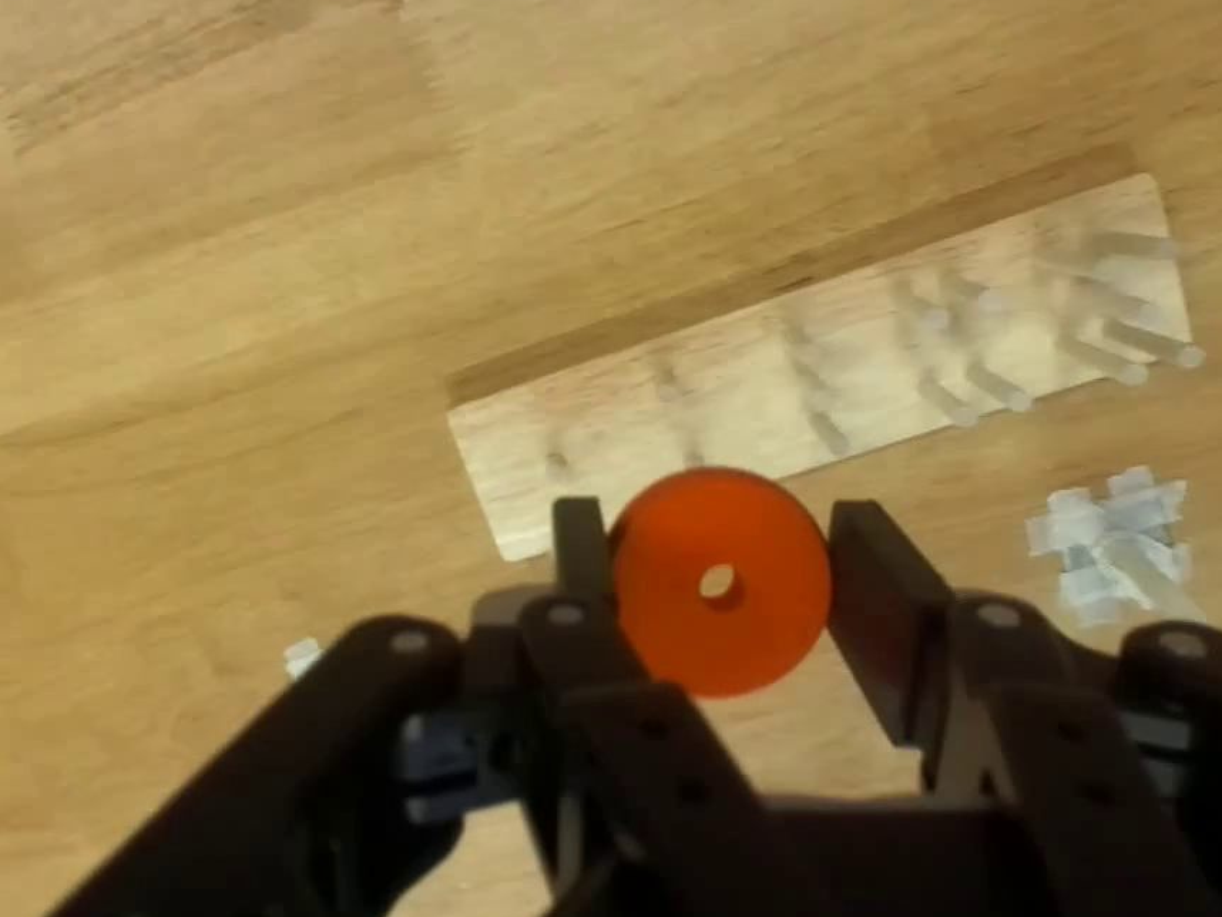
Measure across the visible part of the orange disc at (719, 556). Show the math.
Real size ≈ 3.6 cm
Opposite edges: (713, 468), (731, 696)
Size in pixels = sqrt((731 - 713)^2 + (696 - 468)^2) = 229 px
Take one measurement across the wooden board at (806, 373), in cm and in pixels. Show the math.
Real size ≈ 21.7 cm
Opposite edges: (466, 471), (1177, 268)
Size in pixels = sqrt((1177 - 466)^2 + (471 - 268)^2) = 739 px
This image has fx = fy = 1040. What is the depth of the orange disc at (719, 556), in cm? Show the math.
Distance = focal length * real size / size in pixels = 1040 * 3.6 / 229 = 16.3 cm
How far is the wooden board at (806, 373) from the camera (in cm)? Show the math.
Distance = focal length * real size / size in pixels = 1040 * 21.7 / 739 = 30.5 cm
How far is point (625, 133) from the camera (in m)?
0.312
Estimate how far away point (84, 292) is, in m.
0.335
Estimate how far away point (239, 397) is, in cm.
34.0
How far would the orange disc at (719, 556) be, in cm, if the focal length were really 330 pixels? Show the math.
Distance = focal length * real size / size in pixels = 330 * 3.6 / 229 = 5.2 cm
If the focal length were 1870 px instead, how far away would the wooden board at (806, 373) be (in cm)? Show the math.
Distance = focal length * real size / size in pixels = 1870 * 21.7 / 739 = 54.9 cm
